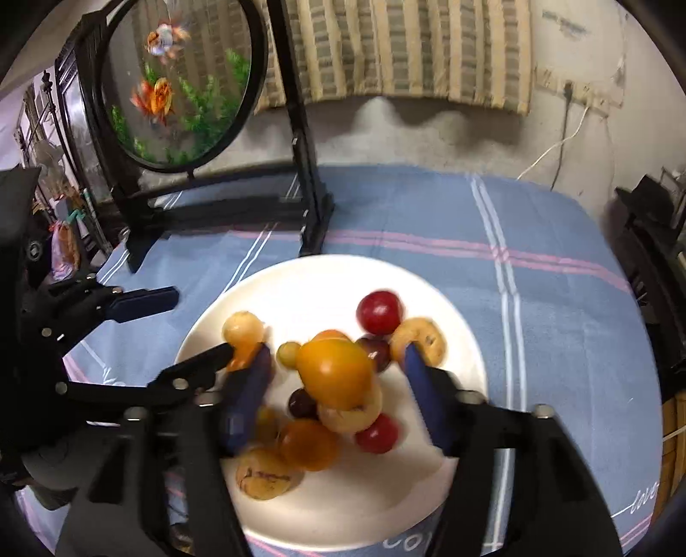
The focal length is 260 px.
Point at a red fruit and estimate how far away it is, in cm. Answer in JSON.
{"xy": [380, 310], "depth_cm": 20.6}
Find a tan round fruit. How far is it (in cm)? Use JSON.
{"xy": [422, 331], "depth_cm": 18.6}
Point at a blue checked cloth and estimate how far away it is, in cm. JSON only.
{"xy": [532, 275], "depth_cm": 23.1}
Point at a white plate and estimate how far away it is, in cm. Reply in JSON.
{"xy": [356, 503], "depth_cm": 13.1}
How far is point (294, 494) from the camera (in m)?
0.140
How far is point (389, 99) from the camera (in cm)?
70.9
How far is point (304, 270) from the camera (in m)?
0.265
